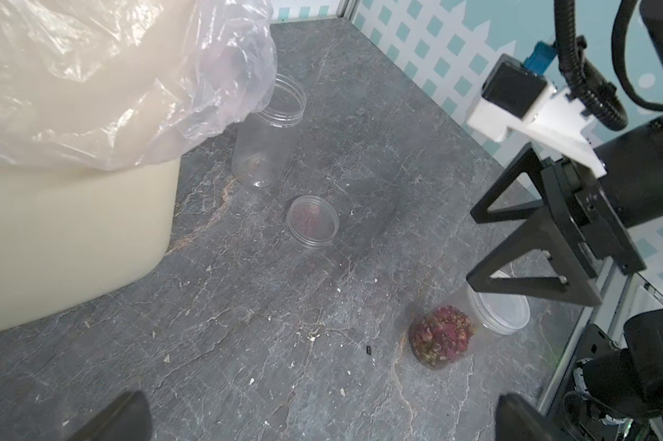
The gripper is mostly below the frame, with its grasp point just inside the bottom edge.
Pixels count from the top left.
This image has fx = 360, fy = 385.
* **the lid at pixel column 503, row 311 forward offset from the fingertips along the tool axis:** 7.1 inches
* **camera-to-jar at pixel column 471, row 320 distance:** 12.8 inches
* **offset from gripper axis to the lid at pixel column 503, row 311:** right: 6.3 inches, then down: 4.9 inches
